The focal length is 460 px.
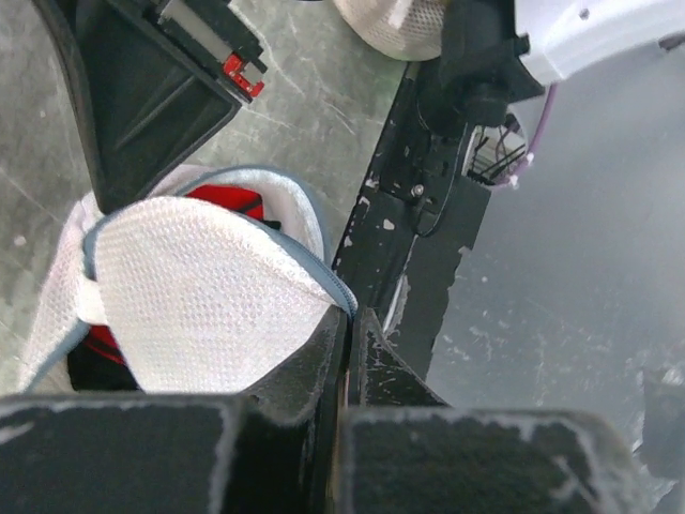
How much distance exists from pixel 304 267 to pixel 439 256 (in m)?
0.290

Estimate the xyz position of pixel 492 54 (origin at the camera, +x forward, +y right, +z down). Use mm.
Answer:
(312, 104, -140)

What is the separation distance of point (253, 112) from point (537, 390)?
37.9cm

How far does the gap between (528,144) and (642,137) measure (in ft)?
0.574

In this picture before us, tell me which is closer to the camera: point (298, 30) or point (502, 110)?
point (502, 110)

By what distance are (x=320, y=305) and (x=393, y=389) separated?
0.084m

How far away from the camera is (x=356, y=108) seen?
43.5 cm

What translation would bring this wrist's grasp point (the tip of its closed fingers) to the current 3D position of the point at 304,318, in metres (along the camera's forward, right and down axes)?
(0.018, -0.018, 0.004)

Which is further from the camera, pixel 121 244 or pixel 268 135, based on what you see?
pixel 268 135

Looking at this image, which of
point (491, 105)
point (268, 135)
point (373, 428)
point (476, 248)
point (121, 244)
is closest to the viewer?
point (373, 428)

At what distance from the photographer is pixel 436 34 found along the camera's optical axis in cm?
39.3

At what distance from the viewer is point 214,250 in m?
0.187

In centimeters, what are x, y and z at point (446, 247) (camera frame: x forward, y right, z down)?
(43.8, 10.1, -0.9)

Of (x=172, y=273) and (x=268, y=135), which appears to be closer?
(x=172, y=273)

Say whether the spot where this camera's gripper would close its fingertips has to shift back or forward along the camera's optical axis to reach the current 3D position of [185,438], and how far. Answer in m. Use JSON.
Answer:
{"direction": "back", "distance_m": 0.116}

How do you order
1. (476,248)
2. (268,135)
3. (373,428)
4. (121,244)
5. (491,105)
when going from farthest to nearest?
1. (476,248)
2. (268,135)
3. (491,105)
4. (121,244)
5. (373,428)

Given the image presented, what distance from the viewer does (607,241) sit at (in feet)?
1.624

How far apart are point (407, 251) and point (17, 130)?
323 millimetres

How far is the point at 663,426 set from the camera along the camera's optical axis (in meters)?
0.488

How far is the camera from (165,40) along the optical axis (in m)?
0.179

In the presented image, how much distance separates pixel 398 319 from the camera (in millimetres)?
415

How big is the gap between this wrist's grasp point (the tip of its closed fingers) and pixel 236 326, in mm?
60

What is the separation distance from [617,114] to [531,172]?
0.503 ft

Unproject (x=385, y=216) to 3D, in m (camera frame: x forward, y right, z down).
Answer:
(0.428, 0.041, -0.037)

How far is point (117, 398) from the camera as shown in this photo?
0.117ft

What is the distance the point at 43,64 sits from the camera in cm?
37.0

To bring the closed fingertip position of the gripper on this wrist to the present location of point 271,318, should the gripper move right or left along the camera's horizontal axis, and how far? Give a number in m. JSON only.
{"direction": "left", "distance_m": 0.031}
